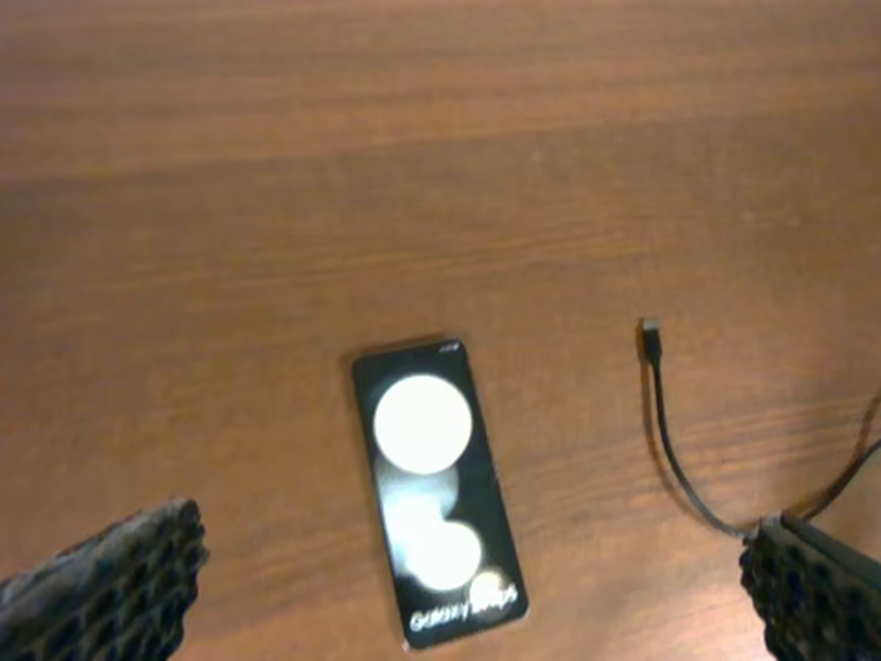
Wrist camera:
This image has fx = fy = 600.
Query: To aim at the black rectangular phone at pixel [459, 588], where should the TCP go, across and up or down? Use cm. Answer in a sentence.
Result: The offset is 1.5 cm left and 20.1 cm down.
